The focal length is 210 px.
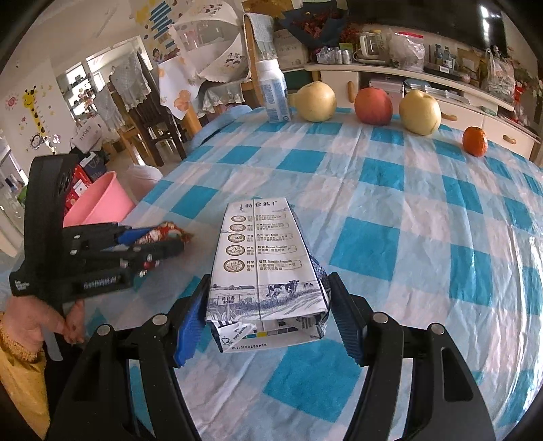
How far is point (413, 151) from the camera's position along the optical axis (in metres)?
0.242

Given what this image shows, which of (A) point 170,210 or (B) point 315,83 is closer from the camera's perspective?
(A) point 170,210

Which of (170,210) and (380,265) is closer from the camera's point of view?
(380,265)

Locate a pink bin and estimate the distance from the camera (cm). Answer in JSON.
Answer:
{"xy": [98, 204], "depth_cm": 24.6}

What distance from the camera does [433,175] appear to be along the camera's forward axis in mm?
203

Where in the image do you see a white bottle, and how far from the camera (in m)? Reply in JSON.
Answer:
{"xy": [273, 92], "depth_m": 0.339}

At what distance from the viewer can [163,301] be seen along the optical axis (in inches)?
6.81

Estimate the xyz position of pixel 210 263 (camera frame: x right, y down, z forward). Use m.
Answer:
(-0.061, 0.037, 0.194)

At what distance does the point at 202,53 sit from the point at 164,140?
2.388 ft

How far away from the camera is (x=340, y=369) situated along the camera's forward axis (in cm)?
11.0

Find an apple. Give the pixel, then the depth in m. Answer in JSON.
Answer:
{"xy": [373, 105], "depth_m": 0.280}

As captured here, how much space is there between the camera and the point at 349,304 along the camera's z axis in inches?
3.35

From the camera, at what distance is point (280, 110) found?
370mm

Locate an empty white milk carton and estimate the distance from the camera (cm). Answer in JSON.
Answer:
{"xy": [263, 261], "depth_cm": 10.8}

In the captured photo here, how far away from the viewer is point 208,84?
1.199 meters

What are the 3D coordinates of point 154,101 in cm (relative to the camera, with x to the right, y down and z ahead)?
(-76.5, -79.9, 101.7)

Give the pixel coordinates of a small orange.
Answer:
(475, 141)

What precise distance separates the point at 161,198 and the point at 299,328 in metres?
0.296

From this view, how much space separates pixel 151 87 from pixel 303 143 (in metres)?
1.204

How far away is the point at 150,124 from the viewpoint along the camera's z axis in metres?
1.244

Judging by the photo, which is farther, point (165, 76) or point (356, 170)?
point (165, 76)

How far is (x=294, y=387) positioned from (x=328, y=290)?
7.7 centimetres
